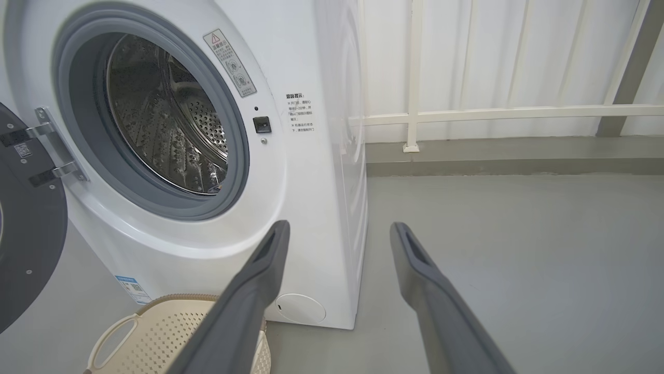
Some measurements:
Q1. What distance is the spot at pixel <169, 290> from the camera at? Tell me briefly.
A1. It's roughly 570 mm from the lens.

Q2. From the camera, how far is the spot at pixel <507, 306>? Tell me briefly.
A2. Its depth is about 549 mm.

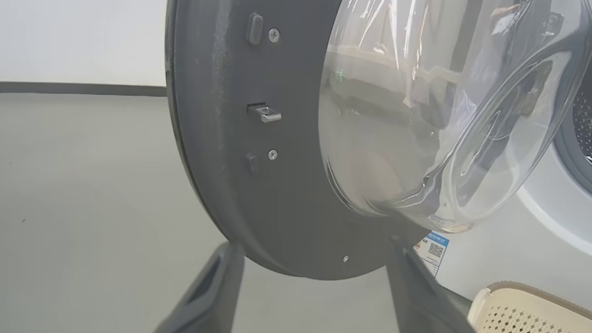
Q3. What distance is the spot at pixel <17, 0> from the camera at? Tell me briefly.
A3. It's roughly 1448 mm from the lens.

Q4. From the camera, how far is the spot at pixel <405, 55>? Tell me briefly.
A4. Its depth is about 230 mm.

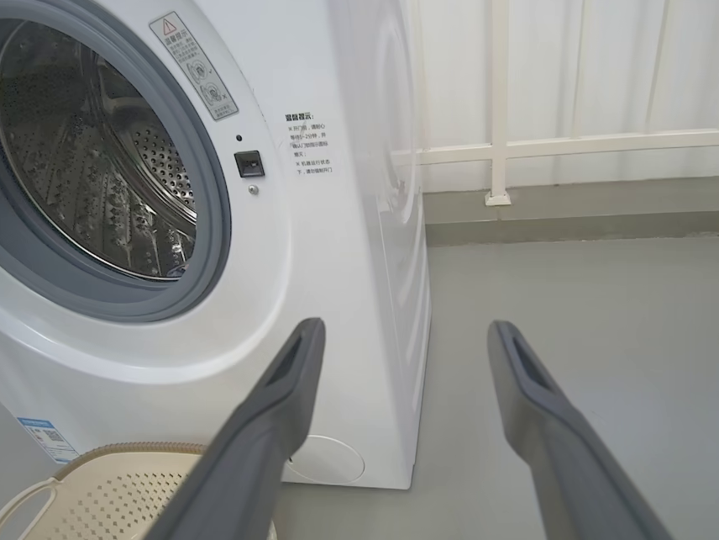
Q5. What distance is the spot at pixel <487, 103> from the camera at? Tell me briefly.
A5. It's roughly 1001 mm from the lens.

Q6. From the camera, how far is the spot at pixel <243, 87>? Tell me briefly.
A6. Its depth is about 320 mm.

